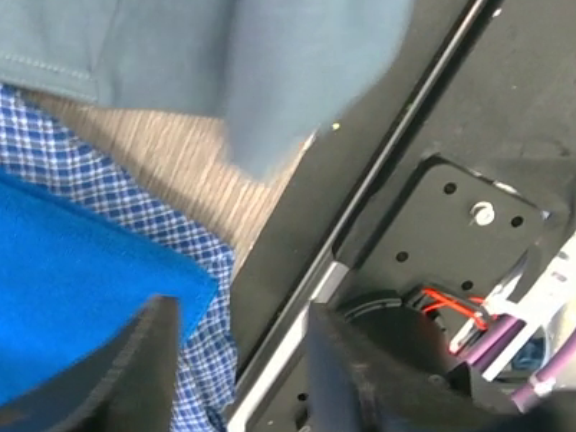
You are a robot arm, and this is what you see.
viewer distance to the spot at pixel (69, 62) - 23.0 centimetres
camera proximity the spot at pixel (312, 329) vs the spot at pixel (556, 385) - the spot at pixel (312, 329)
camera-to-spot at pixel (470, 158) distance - 26.7 centimetres
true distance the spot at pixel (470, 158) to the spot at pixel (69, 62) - 18.2 centimetres
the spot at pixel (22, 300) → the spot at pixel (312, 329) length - 14.7 centimetres
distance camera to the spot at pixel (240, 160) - 25.5 centimetres
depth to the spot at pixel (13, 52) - 22.6 centimetres
